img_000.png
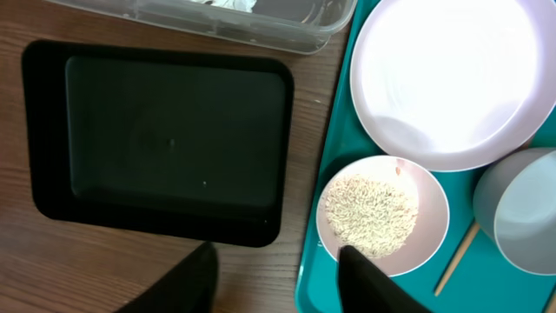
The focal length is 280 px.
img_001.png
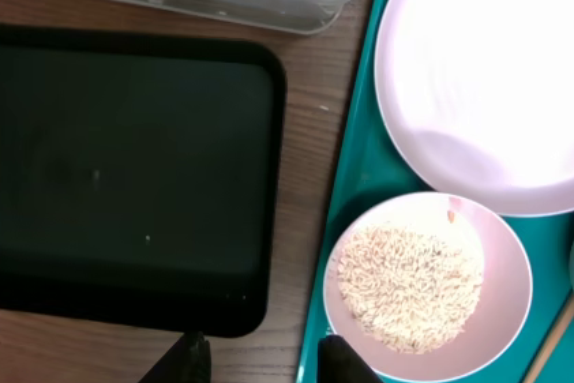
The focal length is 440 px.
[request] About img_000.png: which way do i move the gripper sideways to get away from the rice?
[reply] left
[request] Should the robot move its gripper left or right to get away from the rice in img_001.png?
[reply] left
